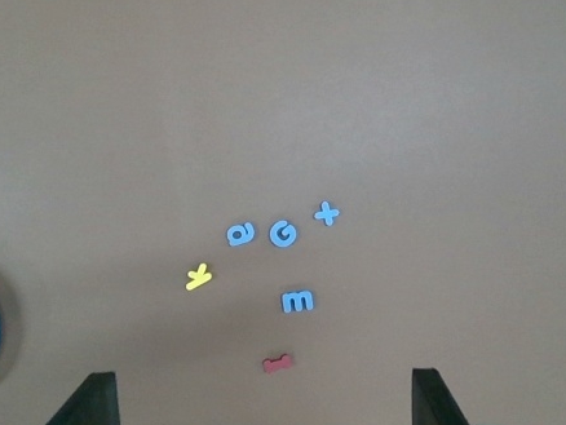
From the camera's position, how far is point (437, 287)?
62.1 cm

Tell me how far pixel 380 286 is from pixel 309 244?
0.103 m

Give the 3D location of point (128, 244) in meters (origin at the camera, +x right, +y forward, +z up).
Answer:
(-0.190, 0.623, -0.039)

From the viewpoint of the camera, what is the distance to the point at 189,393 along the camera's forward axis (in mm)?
635

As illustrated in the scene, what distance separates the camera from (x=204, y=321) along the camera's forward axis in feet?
2.061

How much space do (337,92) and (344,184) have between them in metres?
0.113

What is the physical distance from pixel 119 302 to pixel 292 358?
8.89 inches

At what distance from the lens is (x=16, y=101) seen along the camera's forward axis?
0.614 metres

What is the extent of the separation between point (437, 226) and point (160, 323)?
1.193ft

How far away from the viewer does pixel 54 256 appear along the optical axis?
2.052 ft

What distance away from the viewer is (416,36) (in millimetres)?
599

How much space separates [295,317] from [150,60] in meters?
0.363

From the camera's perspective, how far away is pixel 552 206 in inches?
24.05

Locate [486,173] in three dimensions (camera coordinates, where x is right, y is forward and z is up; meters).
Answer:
(0.252, 0.610, 0.048)

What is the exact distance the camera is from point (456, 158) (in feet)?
1.999

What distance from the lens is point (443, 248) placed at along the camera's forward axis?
0.618 meters

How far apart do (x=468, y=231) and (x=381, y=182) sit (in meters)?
0.124

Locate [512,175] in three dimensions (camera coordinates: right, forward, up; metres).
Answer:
(0.285, 0.609, 0.047)
